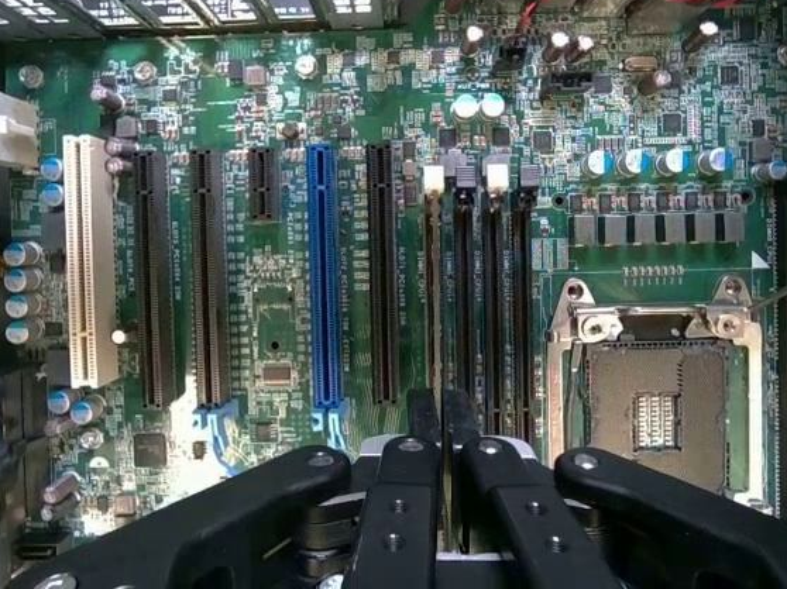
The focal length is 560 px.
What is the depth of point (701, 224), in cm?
19.2
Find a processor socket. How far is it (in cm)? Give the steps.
Position in the image: (656, 406)
Endpoints: (546, 393), (764, 389)
Apparent size = √((764 - 546)² + (393 - 389)²) = 218 px
Actual size ≈ 7.9 cm
Distance from the camera = focal length × actual size / apparent size = 560 × 7.9 / 218 = 20.3 cm
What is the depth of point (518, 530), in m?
0.08
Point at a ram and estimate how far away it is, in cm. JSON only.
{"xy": [433, 293], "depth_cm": 19.7}
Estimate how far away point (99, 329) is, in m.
0.19
